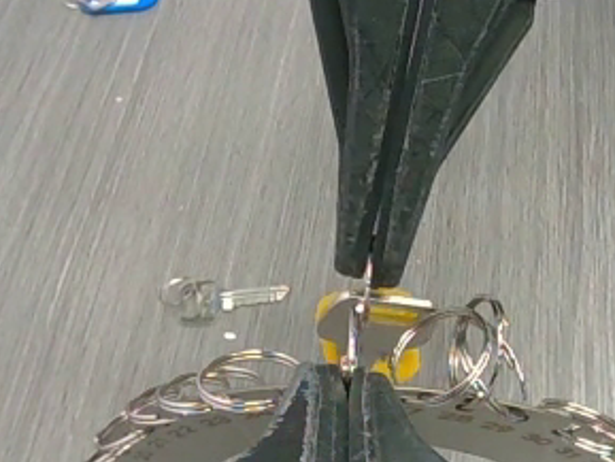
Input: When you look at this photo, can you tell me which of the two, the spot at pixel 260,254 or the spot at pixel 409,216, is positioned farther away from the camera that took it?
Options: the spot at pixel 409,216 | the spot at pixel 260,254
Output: the spot at pixel 260,254
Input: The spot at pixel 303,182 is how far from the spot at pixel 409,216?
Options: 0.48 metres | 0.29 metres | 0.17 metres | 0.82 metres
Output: 0.29 metres
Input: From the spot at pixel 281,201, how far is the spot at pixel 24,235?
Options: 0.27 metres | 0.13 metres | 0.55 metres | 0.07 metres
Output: 0.13 metres
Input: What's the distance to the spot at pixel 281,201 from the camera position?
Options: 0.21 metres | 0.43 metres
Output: 0.43 metres
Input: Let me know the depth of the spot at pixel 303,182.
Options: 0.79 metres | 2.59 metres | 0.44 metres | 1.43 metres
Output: 0.44 metres
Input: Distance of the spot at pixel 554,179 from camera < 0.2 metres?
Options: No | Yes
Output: No
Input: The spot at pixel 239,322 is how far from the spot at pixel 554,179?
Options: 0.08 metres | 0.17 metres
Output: 0.17 metres
